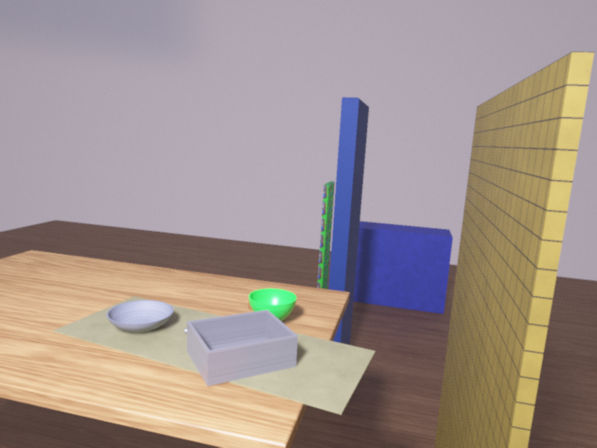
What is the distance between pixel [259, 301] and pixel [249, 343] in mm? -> about 281 mm
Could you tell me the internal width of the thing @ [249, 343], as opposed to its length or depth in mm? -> about 124 mm
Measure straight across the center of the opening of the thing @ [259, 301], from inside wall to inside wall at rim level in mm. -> about 103 mm
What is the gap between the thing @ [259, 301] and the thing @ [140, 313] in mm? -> about 164 mm
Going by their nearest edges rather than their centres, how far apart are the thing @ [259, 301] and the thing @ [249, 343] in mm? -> about 34 mm
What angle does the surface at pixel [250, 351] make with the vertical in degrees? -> about 0°
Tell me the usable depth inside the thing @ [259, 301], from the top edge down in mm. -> about 53 mm
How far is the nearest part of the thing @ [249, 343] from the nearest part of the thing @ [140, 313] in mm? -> about 94 mm
